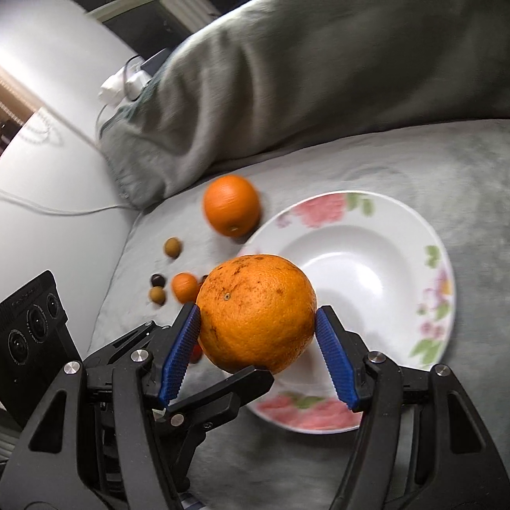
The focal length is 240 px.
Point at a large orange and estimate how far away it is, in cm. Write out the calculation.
Position in the image: (230, 201)
Opposite edges: (225, 175), (237, 236)
Size in the image = √((237 − 225)² + (236 − 175)²) = 62 px
True size ≈ 6.8 cm
Depth = focal length × true size ÷ size in the image = 240 × 6.8 ÷ 62 = 26.3 cm
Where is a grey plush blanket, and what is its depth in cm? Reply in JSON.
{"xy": [277, 77], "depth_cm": 20.7}
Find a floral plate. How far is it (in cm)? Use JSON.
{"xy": [374, 261], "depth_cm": 16.4}
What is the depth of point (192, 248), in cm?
33.0
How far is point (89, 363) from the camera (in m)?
0.110
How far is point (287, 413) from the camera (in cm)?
12.8
